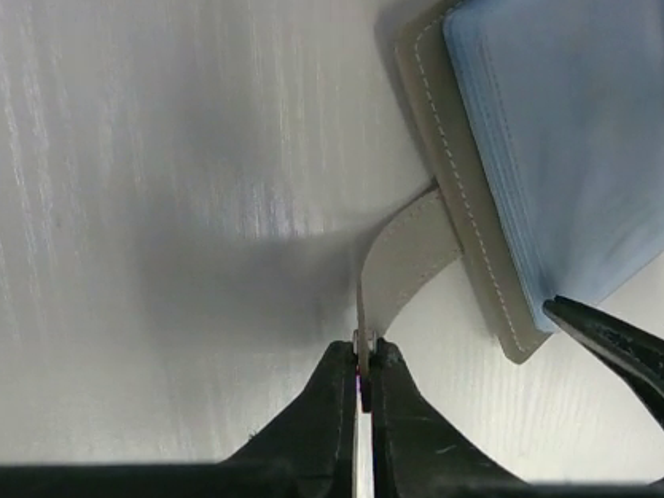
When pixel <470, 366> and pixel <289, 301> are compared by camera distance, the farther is pixel <470, 366>.
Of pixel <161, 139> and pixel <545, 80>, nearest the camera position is pixel <161, 139>.
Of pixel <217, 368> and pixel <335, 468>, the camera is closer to pixel <335, 468>.
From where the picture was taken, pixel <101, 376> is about 5 inches away.
